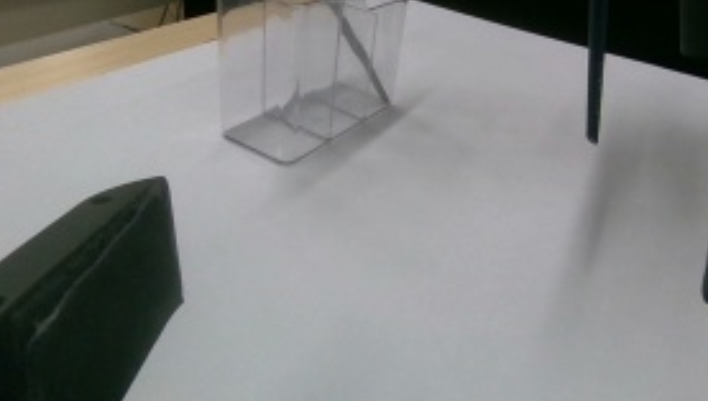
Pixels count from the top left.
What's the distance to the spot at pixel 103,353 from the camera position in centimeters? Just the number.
7.4
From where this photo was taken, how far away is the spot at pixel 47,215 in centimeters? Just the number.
28.5
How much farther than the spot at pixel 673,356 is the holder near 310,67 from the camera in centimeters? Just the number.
7.1
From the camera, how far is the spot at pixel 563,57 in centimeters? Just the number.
55.6
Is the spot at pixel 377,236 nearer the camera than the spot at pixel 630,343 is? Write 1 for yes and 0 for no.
0
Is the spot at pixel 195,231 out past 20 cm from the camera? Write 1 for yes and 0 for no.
1
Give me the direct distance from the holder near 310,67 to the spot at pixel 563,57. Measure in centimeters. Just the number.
34.8
